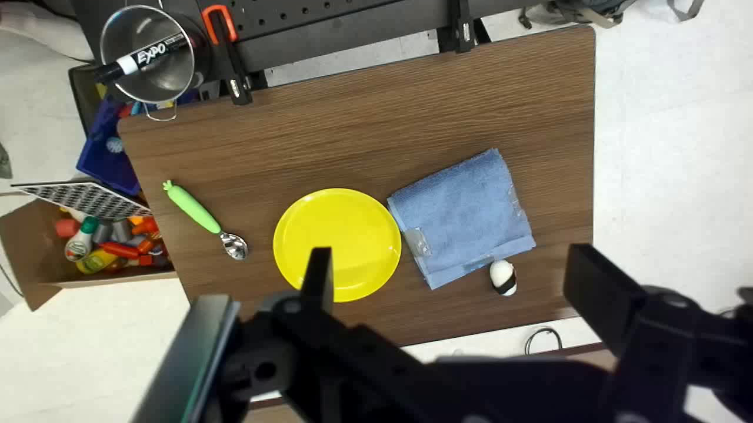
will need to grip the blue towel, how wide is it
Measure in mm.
About 168 millimeters
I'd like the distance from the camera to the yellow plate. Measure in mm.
About 626 millimeters
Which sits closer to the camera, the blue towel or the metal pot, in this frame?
The metal pot
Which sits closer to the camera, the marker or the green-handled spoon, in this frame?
The marker
